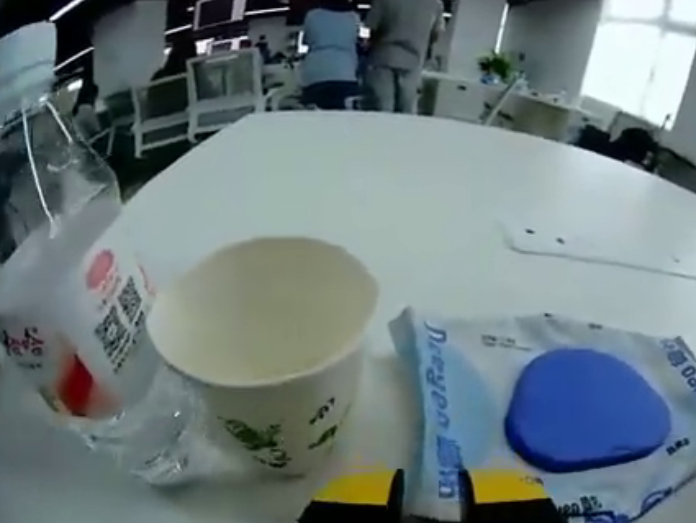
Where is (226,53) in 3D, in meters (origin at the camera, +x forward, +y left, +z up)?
(1.785, 0.807, 1.302)

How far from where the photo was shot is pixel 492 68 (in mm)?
2840

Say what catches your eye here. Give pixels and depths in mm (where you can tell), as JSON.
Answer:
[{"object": "thin flat strip", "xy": [603, 251], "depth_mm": 296}, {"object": "clear plastic bottle", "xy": [59, 312]}, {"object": "broad white bench", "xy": [403, 197], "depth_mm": 362}, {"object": "paper cup", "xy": [267, 353], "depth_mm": 143}, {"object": "flat plastic packet", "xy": [559, 418], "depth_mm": 131}]

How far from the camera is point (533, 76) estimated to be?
4315mm

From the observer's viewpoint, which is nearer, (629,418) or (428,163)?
(629,418)

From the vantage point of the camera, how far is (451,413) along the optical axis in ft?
0.46

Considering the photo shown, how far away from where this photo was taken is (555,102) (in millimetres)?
2510

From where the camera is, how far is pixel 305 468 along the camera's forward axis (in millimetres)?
124

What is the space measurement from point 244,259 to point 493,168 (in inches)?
17.83

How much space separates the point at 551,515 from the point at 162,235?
0.35m

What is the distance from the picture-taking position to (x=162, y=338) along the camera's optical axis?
0.304ft

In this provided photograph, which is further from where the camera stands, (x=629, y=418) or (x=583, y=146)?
(x=583, y=146)

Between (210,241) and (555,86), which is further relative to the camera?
(555,86)

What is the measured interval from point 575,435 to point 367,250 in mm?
199

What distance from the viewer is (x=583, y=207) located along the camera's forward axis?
392 millimetres

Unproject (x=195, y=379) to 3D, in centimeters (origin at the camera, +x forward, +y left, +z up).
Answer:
(8.1, 4.1, -2.8)

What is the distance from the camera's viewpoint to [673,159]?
5.287ft

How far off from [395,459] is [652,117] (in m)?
3.74
